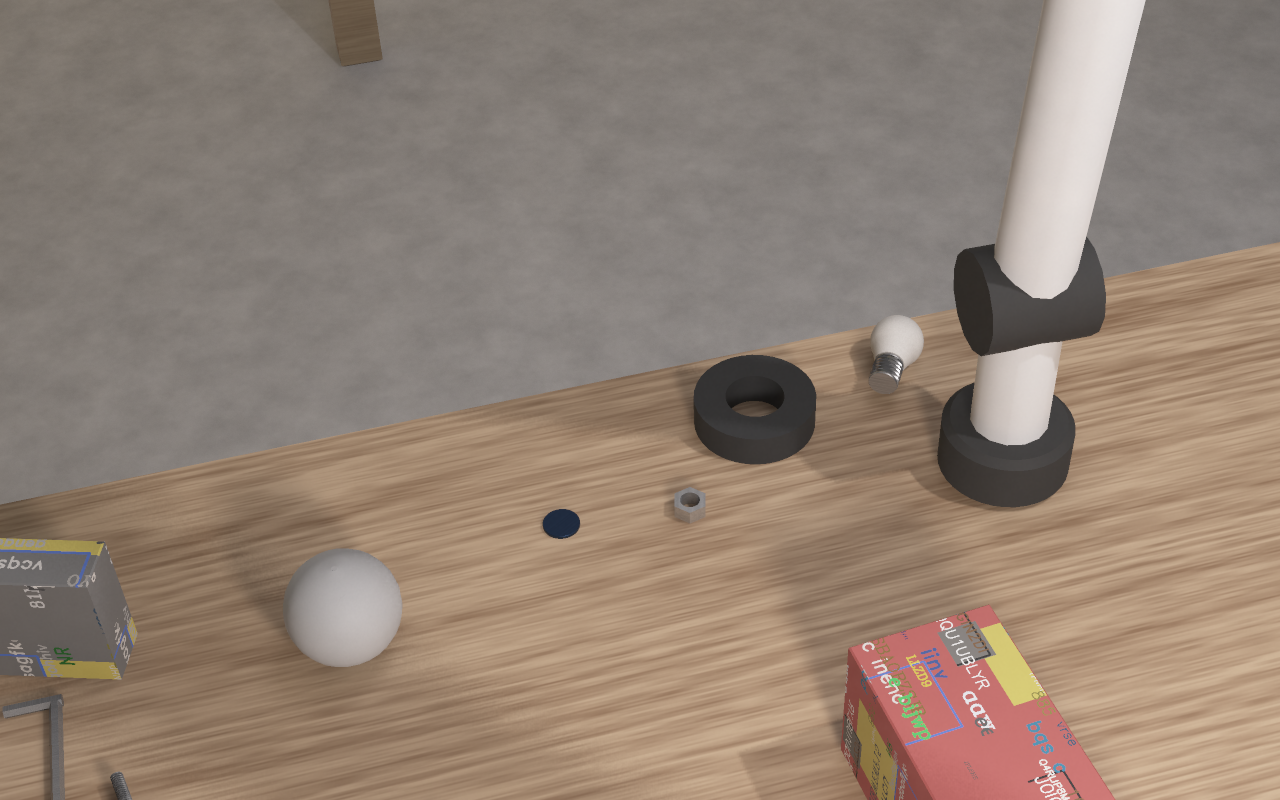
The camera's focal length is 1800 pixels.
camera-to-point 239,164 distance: 2251 millimetres
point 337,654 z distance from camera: 846 millimetres
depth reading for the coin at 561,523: 936 millimetres
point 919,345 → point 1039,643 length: 200 millimetres
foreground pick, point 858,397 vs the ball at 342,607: The ball at 342,607
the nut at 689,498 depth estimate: 943 millimetres
